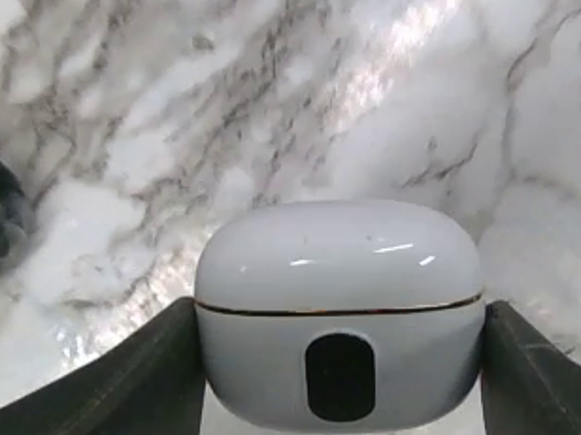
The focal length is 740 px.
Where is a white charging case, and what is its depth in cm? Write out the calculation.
Pixel: (340, 311)
Endpoints: (199, 317), (483, 317)
Apparent span = 483 − 199 = 284 px
True span ≈ 5.1 cm
Distance from the camera = focal length × true span ÷ apparent span = 740 × 5.1 ÷ 284 = 13.3 cm
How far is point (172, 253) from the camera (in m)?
0.235
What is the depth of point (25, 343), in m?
0.231
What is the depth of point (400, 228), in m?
0.130
